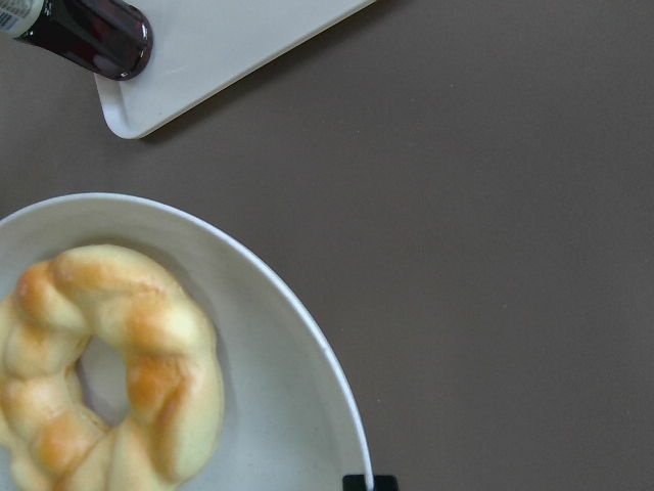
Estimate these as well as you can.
Prompt: The surface at <138, 89> nearer to the lens than the surface at <322, 327>? Answer yes or no.
Response: no

Prompt: How far into the scene is the surface at <596, 101>, counting from the camera? Tell me briefly.
Response: That's 270 millimetres.

Prompt: How far away from the viewer does the surface at <493, 335> sit? Tell me briefly.
Response: Looks like 292 millimetres.

Prompt: What is the direct line distance between the surface at <138, 89> and the surface at <493, 335>? Tell me briefly.
Response: Around 354 millimetres.

Prompt: Depth estimate for the surface at <302, 440>, please. Tell me briefly.
Response: It's about 181 millimetres away.

Prompt: Tell me how far into the scene the surface at <367, 386> sits, measured from the camera. Tell me briefly.
Response: The surface at <367, 386> sits about 326 millimetres away.

Prompt: Please report the distance between the lens and the surface at <621, 330>. Tell me briefly.
Response: That's 264 millimetres.

